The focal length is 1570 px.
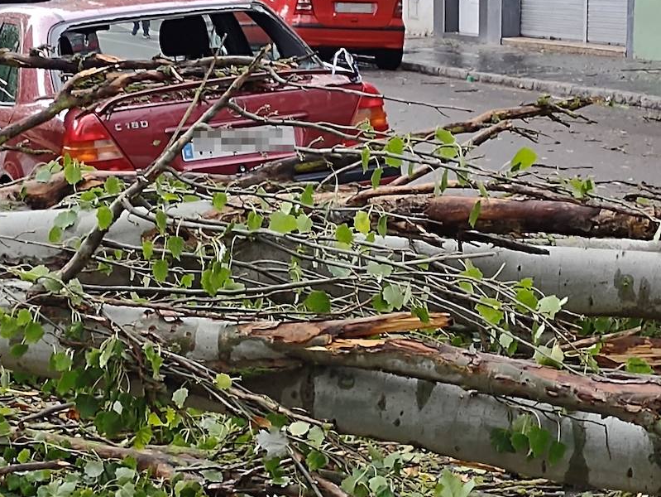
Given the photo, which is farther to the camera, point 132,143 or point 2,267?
point 132,143

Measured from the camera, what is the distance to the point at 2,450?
4676mm

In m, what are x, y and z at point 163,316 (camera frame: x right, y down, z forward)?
(-0.41, 0.16, 3.82)

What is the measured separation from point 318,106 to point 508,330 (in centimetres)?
423

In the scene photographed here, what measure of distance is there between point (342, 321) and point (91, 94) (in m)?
1.47

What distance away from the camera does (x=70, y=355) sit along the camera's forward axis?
3773mm

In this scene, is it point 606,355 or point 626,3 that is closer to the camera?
point 606,355

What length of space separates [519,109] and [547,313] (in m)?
1.48

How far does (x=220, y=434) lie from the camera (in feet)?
15.4

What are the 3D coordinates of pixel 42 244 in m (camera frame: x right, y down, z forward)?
(-0.79, -0.01, 4.27)

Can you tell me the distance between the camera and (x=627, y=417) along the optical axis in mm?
3385

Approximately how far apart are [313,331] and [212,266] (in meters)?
0.39

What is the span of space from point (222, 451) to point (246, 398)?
0.86 metres

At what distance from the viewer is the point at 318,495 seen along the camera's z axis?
3.78 m

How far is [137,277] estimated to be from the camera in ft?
14.1

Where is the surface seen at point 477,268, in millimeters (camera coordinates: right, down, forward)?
(377, 52, 4046)

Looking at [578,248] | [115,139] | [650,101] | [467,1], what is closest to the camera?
[578,248]

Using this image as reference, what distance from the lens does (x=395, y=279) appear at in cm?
389

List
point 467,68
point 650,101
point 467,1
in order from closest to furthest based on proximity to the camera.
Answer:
1. point 650,101
2. point 467,68
3. point 467,1

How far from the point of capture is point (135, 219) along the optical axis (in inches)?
168

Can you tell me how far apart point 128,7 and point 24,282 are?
454cm

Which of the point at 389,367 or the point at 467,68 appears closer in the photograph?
the point at 389,367

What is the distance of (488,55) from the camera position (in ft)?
77.9
